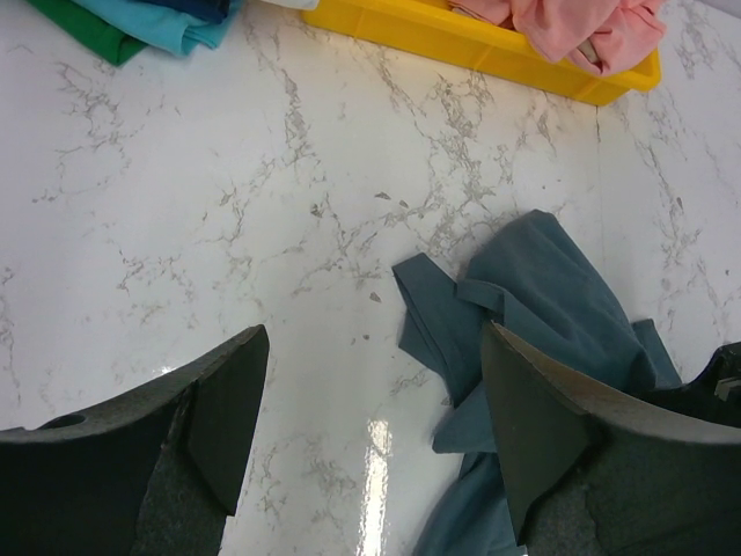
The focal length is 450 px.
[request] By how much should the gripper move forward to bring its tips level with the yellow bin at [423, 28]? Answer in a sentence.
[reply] To be level with the yellow bin, the gripper must still advance 35.1 centimetres.
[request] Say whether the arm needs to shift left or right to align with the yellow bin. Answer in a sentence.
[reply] Relative to the end effector, the yellow bin falls on the right.
